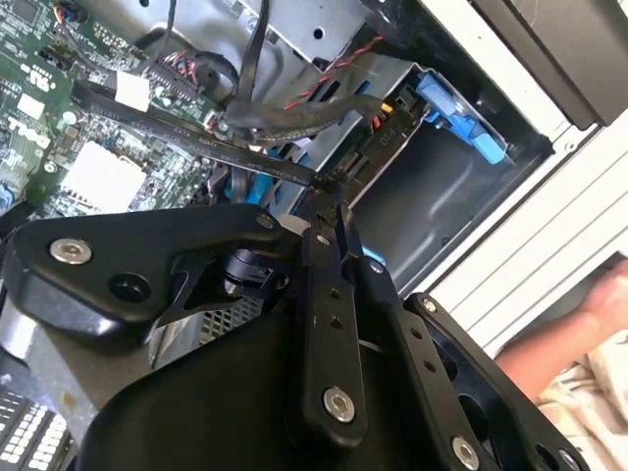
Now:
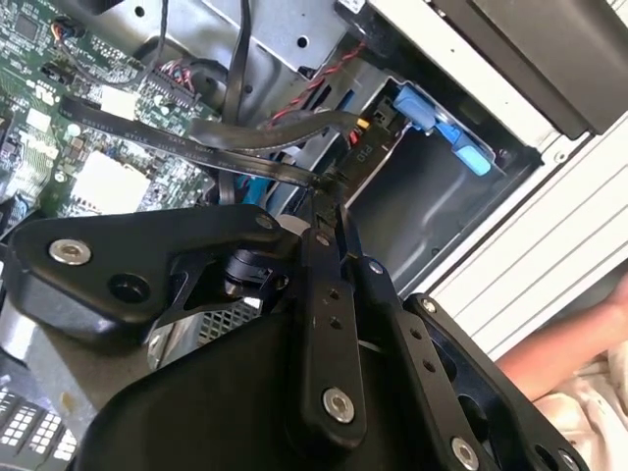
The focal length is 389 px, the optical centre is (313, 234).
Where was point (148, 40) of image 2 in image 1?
[151, 31]
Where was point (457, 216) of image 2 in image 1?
[466, 207]
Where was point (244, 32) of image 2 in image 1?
[262, 20]
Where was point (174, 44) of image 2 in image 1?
[177, 36]
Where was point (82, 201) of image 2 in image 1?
[73, 194]
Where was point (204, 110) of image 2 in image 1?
[206, 103]
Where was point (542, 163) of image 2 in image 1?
[553, 152]
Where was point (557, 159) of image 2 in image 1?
[567, 148]
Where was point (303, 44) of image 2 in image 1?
[319, 36]
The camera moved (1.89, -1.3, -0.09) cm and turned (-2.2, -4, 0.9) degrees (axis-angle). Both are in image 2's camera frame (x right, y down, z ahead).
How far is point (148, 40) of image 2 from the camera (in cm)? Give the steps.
Same point in image 1: (151, 31)
Lens distortion: small
Corrected for the turn = (151, 31) rotated by (2.2, 4, -0.9) degrees = (176, 20)
Parallax in x = 176 - 148 = 28 px
Pixels from centre = 176 - 313 = -137 px
Depth = (focal length × move right - pixels from centre × move ahead) / parallax = (389 × 1.89 - (-137) × (-0.09)) / 28 = (735.21 - 12.33) / 28 = 722.88 / 28 = 25.8 cm
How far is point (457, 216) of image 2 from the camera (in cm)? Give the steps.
Same point in image 1: (466, 207)
Lens distortion: small
Corrected for the turn = (466, 207) rotated by (2.2, 4, -0.9) degrees = (498, 188)
Parallax in x = 498 - 457 = 41 px
Pixels from centre = 498 - 313 = 185 px
Depth = (focal length × move right - pixels from centre × move ahead) / parallax = (389 × 1.89 - 185 × (-0.09)) / 41 = (735.21 - (-16.65)) / 41 = 751.86 / 41 = 18.3 cm
